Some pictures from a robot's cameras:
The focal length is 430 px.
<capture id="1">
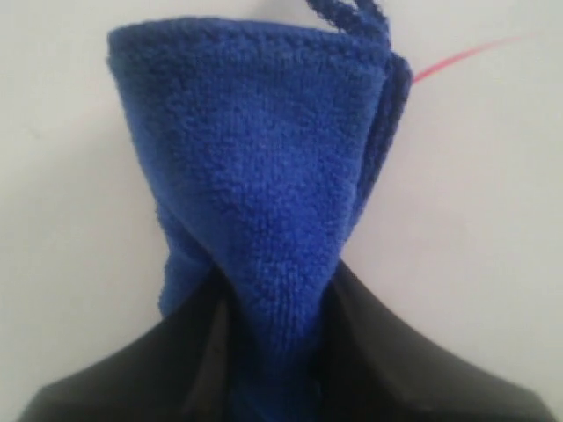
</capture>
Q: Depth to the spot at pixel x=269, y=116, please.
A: 3.4in
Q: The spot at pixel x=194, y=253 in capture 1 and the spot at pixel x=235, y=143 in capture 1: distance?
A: 1.5in
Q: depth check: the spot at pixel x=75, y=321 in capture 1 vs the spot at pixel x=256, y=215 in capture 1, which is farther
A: the spot at pixel x=75, y=321 in capture 1
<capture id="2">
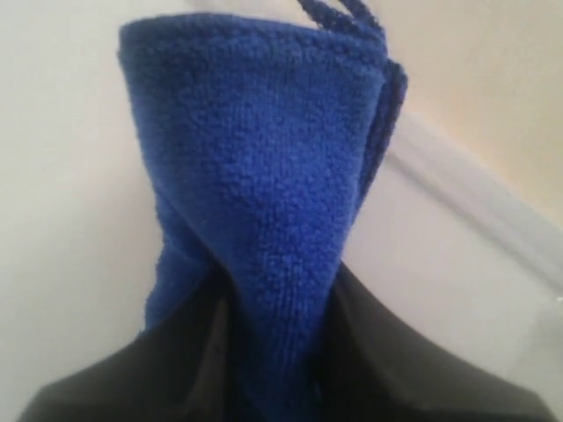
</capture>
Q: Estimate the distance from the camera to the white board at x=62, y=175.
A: 5.6in
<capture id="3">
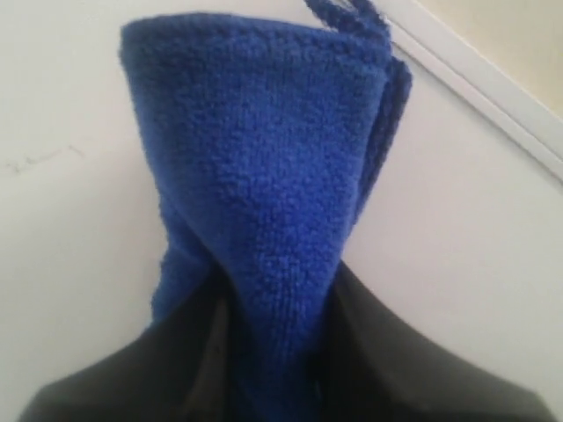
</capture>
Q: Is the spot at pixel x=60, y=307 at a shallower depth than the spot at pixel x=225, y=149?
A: no
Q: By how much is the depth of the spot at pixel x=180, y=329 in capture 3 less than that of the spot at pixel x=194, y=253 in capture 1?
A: 1.3in
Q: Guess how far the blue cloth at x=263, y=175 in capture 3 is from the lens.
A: 3.4in
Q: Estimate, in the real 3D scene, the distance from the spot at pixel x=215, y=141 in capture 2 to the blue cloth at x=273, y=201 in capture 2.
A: 0.6in
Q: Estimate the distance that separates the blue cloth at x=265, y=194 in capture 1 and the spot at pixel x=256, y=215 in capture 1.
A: 0.2in
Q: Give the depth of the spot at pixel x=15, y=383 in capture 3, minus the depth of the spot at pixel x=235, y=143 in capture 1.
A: 2.6in
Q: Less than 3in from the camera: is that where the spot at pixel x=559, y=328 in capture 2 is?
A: no
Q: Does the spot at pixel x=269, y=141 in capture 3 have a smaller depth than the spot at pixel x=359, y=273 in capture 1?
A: yes
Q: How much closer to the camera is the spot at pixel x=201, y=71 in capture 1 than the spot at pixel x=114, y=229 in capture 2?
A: 2.3in
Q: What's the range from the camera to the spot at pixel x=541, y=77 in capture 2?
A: 5.4in
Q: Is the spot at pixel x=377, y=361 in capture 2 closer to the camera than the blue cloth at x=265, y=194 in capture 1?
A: yes
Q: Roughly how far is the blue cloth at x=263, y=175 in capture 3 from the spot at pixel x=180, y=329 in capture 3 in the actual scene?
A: 1.3in
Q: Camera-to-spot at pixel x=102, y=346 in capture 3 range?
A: 6.0in
